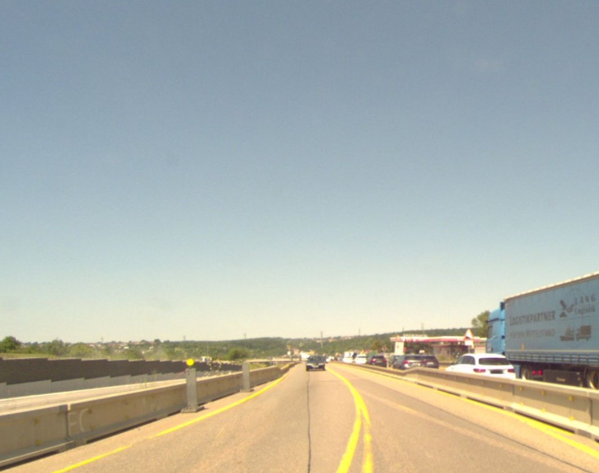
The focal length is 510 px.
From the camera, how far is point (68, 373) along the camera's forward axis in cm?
8064

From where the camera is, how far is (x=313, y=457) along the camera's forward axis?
768 centimetres

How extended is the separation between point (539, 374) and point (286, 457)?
47.0 ft

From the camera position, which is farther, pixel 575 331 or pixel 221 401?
pixel 221 401

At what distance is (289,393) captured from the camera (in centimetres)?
2012

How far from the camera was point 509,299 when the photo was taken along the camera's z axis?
21.7m

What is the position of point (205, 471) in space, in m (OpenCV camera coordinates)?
(-1.35, 3.36, 7.29)

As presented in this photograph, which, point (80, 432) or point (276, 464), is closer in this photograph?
point (276, 464)

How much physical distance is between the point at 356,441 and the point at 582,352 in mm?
10233

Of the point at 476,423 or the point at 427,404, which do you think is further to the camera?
the point at 427,404

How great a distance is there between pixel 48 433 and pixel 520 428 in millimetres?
8432

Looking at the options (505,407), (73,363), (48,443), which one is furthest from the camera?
(73,363)

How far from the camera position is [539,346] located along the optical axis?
18142 mm

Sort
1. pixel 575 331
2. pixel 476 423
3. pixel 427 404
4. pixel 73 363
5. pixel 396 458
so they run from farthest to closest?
pixel 73 363 > pixel 575 331 > pixel 427 404 > pixel 476 423 > pixel 396 458

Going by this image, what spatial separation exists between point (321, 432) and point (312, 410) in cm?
413

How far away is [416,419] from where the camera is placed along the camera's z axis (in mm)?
11018

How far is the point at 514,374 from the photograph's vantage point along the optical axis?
16246 millimetres

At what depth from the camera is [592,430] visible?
23.2 ft

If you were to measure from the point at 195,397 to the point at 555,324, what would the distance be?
41.0 ft

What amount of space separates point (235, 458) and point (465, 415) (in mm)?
5922

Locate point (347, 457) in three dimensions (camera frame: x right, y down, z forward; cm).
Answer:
(72, 337, 743)

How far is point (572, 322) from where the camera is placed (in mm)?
15770

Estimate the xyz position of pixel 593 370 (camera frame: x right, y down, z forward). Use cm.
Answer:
(925, 401, 1416)
